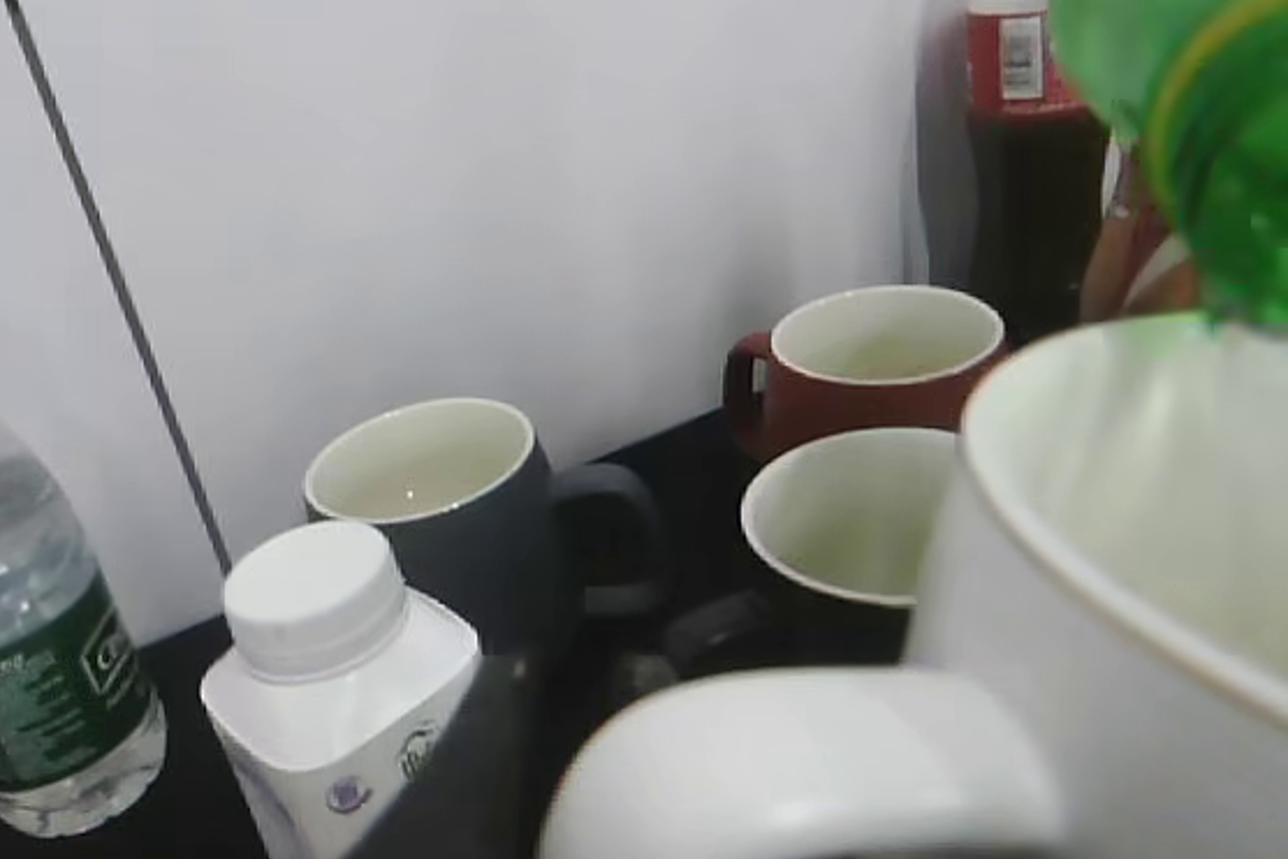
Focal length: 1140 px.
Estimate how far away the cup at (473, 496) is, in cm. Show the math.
Real size ≈ 11.3 cm
Opposite edges: (372, 419), (630, 615)
Size in pixels = √((630 − 372)² + (615 − 419)²) = 324 px
Depth = focal length × real size ÷ size in pixels = 1140 × 11.3 ÷ 324 = 39.8 cm
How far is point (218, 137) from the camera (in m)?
0.397
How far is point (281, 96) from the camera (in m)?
0.401
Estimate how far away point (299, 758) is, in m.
0.231
